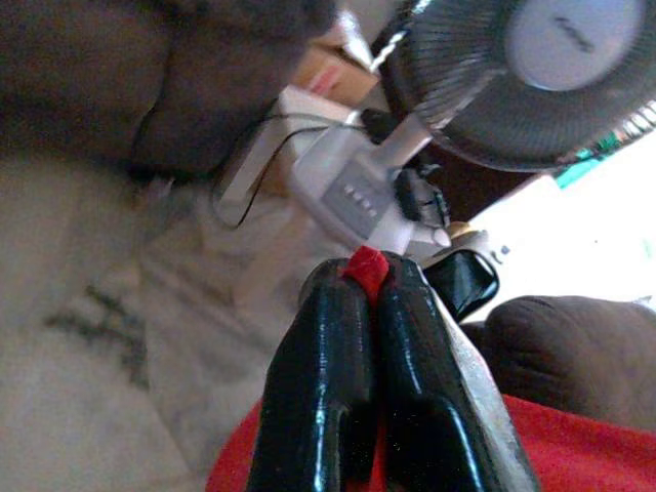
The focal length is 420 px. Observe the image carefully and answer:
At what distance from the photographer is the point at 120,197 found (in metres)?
0.879

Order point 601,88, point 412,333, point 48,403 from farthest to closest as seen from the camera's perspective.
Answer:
point 48,403, point 601,88, point 412,333

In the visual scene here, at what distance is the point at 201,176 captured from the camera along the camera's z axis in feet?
3.196

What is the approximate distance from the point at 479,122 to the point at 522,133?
0.054 m

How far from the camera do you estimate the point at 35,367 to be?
64.0cm

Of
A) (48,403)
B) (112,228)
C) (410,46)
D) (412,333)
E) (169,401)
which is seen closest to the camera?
(412,333)

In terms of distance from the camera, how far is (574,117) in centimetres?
46.6

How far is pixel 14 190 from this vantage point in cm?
79.0

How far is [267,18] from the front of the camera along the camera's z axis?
2.041 feet

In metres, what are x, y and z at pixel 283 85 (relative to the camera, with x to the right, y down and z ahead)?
(-0.090, -0.303, 0.787)

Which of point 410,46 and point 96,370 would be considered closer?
point 410,46

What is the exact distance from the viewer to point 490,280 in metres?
1.164

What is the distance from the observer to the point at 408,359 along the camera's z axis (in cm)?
6.0

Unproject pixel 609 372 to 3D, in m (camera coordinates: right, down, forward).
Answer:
(0.326, 0.150, 0.478)

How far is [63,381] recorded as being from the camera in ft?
2.135

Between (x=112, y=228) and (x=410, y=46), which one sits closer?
(x=410, y=46)

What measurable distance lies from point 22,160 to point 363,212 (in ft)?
2.280

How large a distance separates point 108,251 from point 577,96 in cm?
81.5

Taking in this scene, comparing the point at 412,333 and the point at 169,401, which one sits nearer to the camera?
the point at 412,333

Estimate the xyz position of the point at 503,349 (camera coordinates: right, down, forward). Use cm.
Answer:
(20.5, 12.4, 48.6)

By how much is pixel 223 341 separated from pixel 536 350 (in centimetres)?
59.4

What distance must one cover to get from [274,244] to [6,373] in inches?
17.92
